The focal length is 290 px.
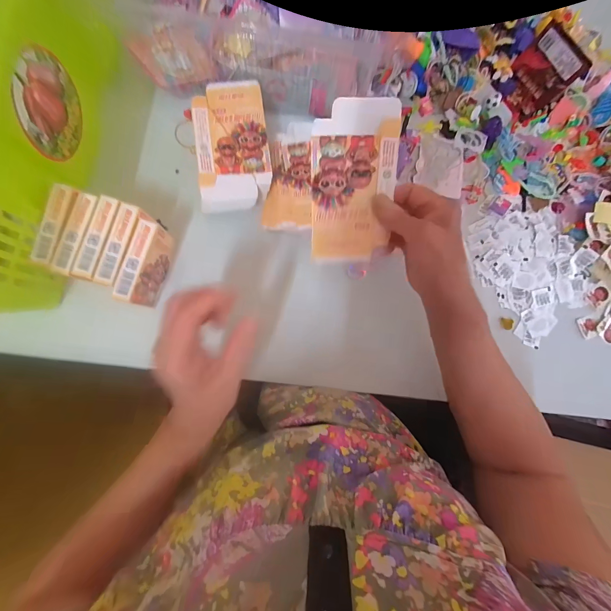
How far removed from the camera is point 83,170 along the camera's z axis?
1.193 ft

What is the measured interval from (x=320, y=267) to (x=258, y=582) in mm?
299

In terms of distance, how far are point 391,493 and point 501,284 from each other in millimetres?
314

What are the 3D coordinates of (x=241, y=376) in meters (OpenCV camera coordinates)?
(-0.053, 0.059, 0.237)

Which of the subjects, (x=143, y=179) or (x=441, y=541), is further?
(x=143, y=179)

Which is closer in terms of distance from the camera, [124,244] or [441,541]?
[441,541]

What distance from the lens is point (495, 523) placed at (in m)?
0.275

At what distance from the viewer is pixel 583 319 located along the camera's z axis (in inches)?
15.50

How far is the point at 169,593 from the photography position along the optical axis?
18.0 centimetres

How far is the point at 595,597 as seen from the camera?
0.171 m

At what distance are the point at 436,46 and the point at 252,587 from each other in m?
0.611

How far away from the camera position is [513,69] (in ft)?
1.374

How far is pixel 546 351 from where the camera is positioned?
44.4 cm

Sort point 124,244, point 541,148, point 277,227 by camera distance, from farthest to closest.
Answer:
1. point 541,148
2. point 277,227
3. point 124,244

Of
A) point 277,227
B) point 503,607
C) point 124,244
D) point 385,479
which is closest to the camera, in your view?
point 503,607

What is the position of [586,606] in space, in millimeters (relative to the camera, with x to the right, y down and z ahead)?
(165, 177, 167)

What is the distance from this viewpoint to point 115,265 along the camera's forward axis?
297mm

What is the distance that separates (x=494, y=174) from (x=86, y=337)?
2.247 feet

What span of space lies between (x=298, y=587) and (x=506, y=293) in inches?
15.85

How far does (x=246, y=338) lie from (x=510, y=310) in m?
0.364

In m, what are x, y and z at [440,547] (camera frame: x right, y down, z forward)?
(0.089, 0.160, 0.188)

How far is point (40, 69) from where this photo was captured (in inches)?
10.62

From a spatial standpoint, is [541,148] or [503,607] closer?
[503,607]
